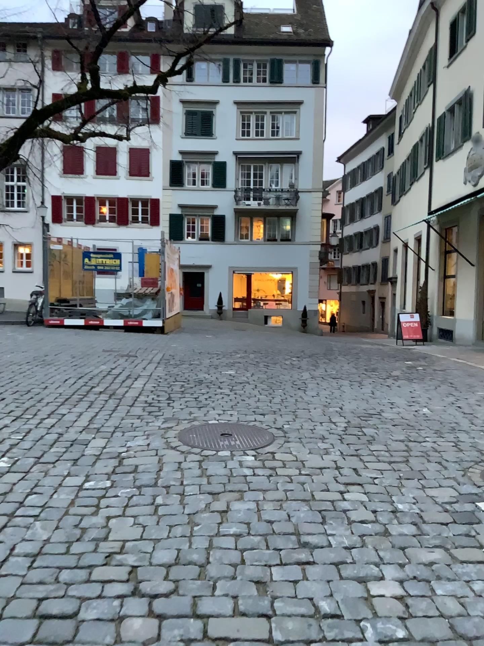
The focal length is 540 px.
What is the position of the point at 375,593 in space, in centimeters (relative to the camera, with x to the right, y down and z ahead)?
(56, 115, 223)

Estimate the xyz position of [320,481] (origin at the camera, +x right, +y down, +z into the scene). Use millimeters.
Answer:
(497, 1041, 3367)

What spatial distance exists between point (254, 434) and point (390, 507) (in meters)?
1.51

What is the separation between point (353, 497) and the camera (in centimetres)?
315

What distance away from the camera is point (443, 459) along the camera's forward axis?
3846 mm

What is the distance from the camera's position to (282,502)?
3.06 metres

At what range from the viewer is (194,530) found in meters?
2.72

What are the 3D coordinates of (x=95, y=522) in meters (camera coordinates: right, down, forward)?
(-0.75, 1.07, 2.79)

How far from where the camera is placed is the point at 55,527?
8.95ft

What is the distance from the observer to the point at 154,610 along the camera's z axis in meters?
2.08

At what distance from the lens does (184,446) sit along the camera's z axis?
4.02 meters

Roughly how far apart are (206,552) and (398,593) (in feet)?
2.83

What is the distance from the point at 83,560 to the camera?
7.96 ft

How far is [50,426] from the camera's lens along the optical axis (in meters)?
4.38

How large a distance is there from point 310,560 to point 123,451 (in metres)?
1.83
